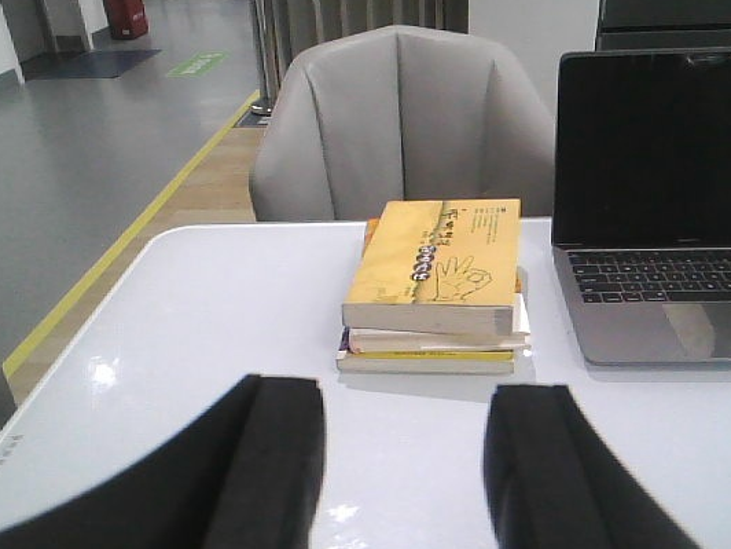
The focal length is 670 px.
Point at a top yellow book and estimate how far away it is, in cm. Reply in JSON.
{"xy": [434, 273], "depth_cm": 60.5}
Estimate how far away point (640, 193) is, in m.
0.73
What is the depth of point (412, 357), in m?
0.58
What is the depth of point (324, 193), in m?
1.08
